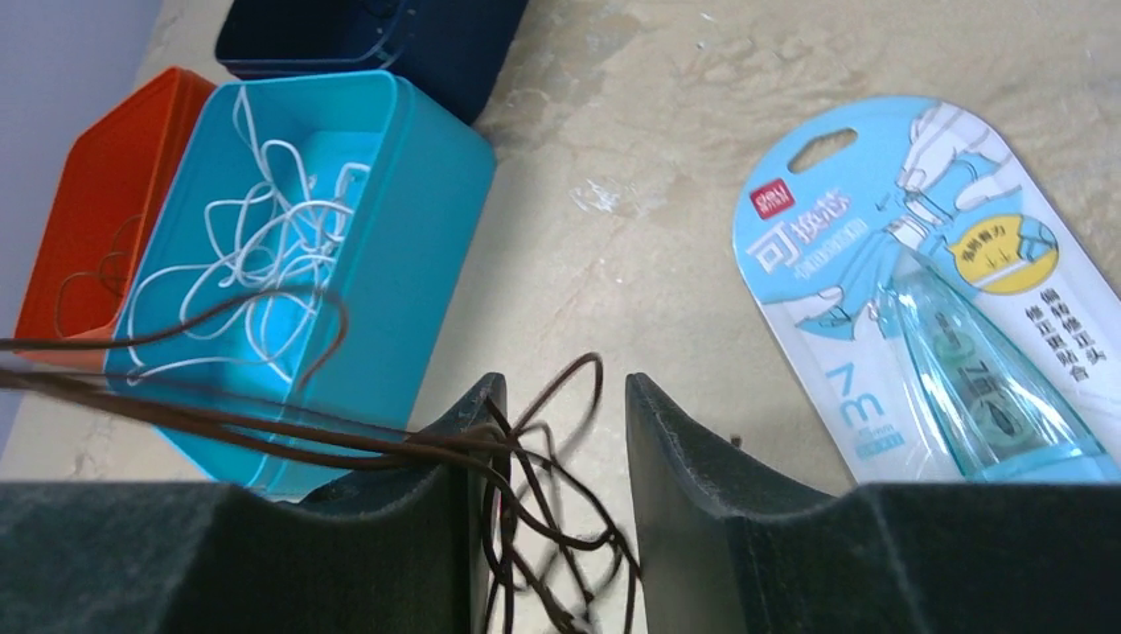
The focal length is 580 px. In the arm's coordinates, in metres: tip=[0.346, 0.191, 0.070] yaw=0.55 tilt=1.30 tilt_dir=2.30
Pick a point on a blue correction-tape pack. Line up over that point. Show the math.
Blue correction-tape pack: pixel (926, 292)
Going straight down, the gripper lands at: (660, 420)
Offset right in the picture ≈ 0.084 m
Offset up in the picture ≈ 0.022 m
Picture right, in the arm's axes = (cos(yaw), sin(yaw)) = (cos(0.55), sin(0.55)) = (0.853, 0.523)
Picture up, in the arm's axes = (-sin(yaw), cos(yaw)) = (-0.523, 0.853)
Move = offset right · picture right + offset up · picture up = 0.084 · (0.853, 0.523) + 0.022 · (-0.523, 0.853) = (0.060, 0.063) m
New position = tip + move = (0.346, 0.191) + (0.060, 0.063) = (0.406, 0.254) m
Distance to move = √(0.060² + 0.063²) = 0.087 m
Already lined up (within 0.02 m)? 0.087 ≥ 0.02, so no
